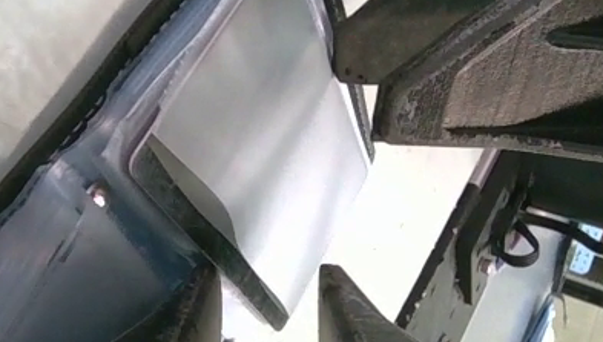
### What distance separates the point at (462, 298) from the camera? I need it in centimeters. Number only.
39.7

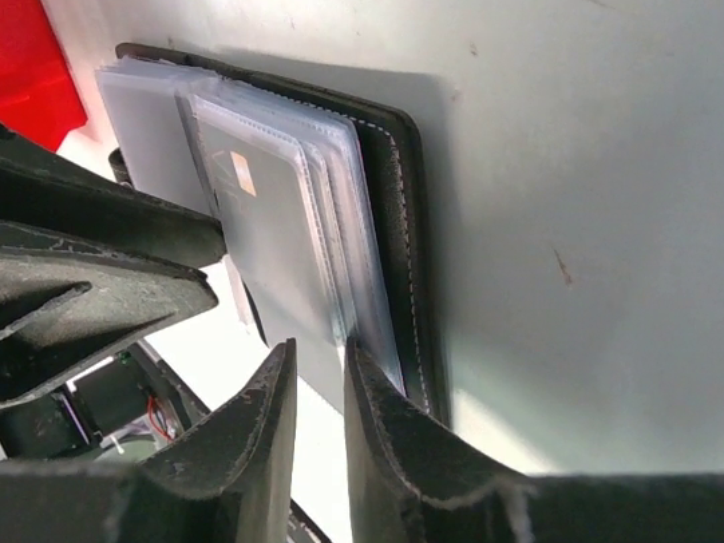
### What distance separates the point at (275, 479) from the camera? I need it in centimeters. Number only.
8.5

